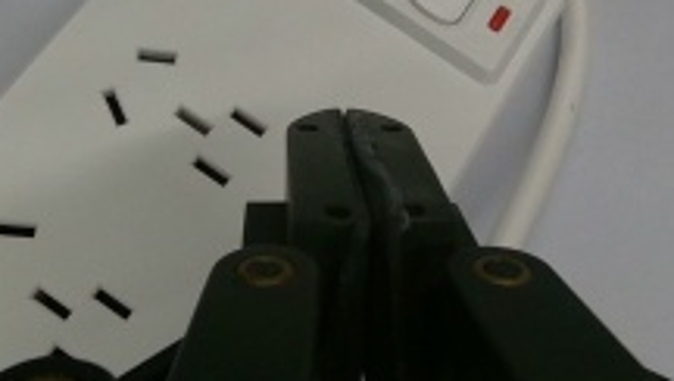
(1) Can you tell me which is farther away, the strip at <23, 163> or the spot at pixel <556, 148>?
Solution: spot at pixel <556, 148>
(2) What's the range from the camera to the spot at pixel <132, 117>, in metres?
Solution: 0.133
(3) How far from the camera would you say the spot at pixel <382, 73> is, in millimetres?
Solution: 145
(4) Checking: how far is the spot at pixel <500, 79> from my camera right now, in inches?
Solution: 5.9
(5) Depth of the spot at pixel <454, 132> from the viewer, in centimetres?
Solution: 14.5
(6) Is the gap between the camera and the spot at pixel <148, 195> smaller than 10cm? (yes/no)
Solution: no
